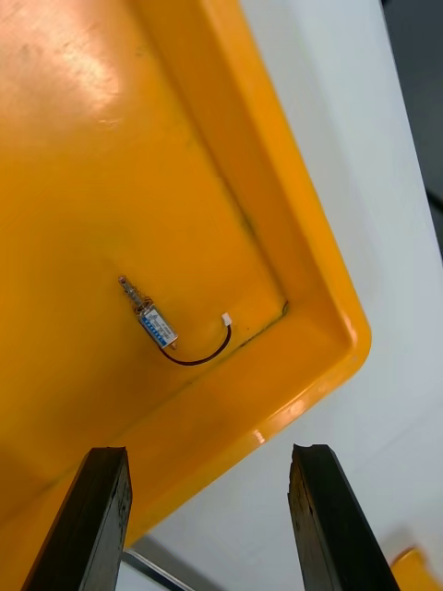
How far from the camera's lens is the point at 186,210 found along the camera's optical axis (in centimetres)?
22.9

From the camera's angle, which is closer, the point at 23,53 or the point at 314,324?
the point at 23,53

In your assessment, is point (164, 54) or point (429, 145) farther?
point (429, 145)

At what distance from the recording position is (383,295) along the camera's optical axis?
0.318m

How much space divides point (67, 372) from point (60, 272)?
67mm

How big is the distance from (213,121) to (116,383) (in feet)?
0.586

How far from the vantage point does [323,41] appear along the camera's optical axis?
229mm

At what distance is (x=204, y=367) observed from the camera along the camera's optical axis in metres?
0.271

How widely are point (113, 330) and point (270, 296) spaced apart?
4.55 inches

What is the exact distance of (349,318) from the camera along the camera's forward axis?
8.49 inches

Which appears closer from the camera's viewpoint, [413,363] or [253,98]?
[253,98]

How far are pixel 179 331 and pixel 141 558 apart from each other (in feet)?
0.583

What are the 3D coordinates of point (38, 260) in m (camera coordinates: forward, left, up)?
(0.208, 0.100, 0.015)

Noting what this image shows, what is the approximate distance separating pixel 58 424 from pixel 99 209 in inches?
5.81

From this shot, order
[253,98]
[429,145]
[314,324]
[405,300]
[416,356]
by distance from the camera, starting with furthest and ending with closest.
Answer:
[416,356] → [405,300] → [429,145] → [314,324] → [253,98]

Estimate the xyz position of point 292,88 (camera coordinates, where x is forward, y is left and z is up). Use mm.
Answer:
(231, -51, 127)

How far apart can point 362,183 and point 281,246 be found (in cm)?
10.1

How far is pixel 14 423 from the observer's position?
0.765ft

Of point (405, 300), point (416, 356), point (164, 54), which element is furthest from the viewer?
point (416, 356)

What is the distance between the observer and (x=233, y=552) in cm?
35.2

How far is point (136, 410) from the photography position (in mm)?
262

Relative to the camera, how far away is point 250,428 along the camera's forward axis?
0.714 feet

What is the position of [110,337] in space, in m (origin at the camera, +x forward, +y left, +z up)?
(0.238, 0.067, -0.033)
